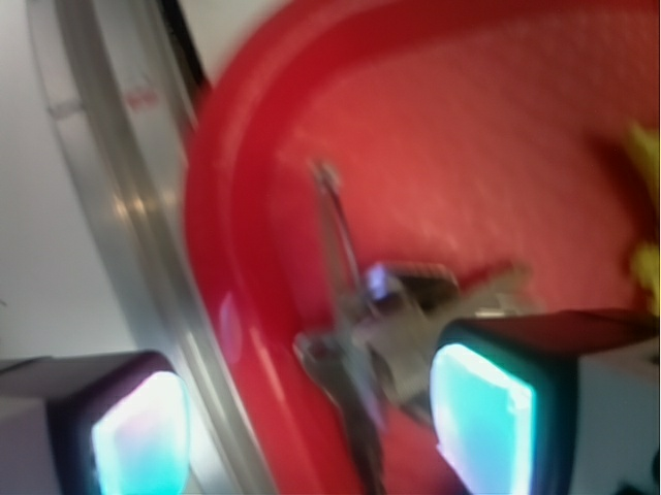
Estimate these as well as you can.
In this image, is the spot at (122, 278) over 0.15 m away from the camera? no
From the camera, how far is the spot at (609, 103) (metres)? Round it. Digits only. 0.09
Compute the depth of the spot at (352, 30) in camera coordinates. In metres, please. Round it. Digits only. 0.08
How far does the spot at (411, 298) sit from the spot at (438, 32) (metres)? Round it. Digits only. 0.07
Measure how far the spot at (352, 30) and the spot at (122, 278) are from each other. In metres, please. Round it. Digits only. 0.08
